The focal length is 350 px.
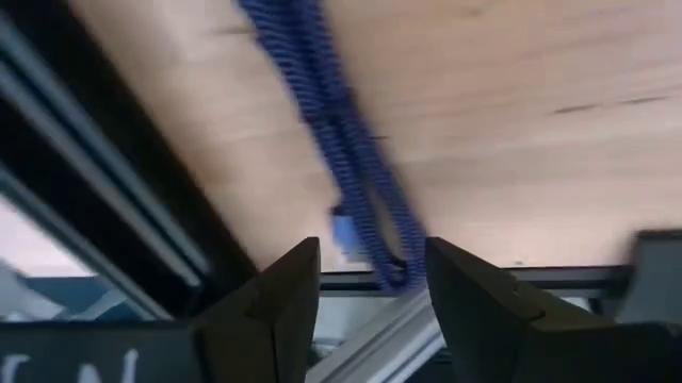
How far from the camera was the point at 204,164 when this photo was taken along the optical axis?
0.413 feet

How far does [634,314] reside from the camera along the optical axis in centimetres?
12.4

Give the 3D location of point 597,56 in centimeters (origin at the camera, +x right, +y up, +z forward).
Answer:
(5.8, 3.2, 7.8)

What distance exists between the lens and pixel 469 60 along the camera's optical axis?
0.277 feet

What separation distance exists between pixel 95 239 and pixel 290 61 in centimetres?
12.1

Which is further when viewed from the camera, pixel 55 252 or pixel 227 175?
pixel 55 252

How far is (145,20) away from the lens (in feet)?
0.305

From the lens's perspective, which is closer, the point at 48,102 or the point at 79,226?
the point at 48,102

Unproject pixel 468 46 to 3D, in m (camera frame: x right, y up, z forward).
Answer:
(0.030, 0.036, 0.082)

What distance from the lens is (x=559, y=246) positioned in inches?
4.70

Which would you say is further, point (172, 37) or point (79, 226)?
point (79, 226)

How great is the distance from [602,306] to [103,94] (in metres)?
0.189

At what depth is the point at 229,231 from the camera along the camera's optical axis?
0.150 metres

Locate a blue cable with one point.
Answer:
(347, 149)

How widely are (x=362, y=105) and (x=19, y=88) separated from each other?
0.100 m

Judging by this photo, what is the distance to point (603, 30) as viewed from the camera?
0.075m

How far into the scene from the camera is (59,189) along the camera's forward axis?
0.129 metres

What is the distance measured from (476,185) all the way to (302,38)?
0.068 m
